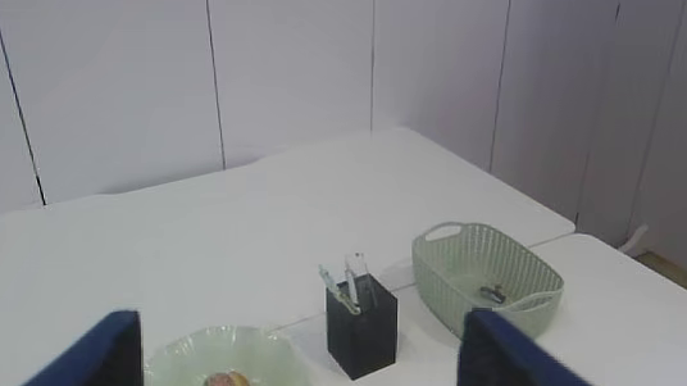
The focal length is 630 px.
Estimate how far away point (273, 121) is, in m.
1.494
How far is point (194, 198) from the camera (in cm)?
136.5
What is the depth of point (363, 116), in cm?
159.7
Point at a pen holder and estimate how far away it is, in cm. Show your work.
Location: (362, 343)
Edge pixels: (361, 276), (361, 376)
Apparent size = 376 − 276 = 100 px
True size ≈ 13.4 cm
Distance = focal length × true size ÷ apparent size = 630 × 13.4 ÷ 100 = 84.4 cm
